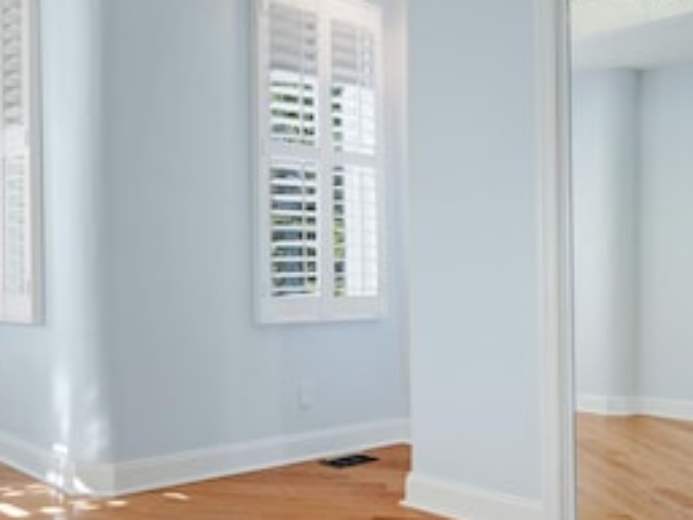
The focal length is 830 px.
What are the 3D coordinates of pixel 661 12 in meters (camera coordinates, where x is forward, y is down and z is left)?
(3.08, -0.82, -1.01)

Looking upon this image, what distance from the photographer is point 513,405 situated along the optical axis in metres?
3.28

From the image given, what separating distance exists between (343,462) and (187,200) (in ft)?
5.16

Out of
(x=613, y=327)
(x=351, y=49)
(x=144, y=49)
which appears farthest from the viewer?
(x=351, y=49)

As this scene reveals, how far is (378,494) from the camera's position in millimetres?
3758

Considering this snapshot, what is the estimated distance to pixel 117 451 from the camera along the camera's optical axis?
3.55 metres

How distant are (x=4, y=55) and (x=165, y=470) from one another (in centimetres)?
223

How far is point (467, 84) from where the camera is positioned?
11.3 feet

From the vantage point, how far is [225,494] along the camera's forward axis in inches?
143

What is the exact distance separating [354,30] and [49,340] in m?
2.38

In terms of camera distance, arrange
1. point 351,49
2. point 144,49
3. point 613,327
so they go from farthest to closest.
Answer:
point 351,49, point 144,49, point 613,327

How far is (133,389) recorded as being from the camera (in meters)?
3.64

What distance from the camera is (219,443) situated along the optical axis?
397cm

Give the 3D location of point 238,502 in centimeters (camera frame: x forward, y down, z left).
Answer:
(352, 104, 47)

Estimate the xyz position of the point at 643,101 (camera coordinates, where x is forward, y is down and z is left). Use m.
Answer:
(3.14, -0.54, -0.98)

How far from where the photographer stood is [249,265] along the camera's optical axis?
13.6ft

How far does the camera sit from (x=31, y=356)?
12.8 ft

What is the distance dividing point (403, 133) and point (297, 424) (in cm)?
180

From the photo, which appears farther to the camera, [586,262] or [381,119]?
[381,119]

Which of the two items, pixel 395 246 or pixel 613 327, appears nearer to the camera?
pixel 613 327

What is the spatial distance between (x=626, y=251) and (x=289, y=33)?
6.80ft

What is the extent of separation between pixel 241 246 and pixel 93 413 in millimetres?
1108

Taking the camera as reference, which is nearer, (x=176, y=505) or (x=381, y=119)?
(x=176, y=505)
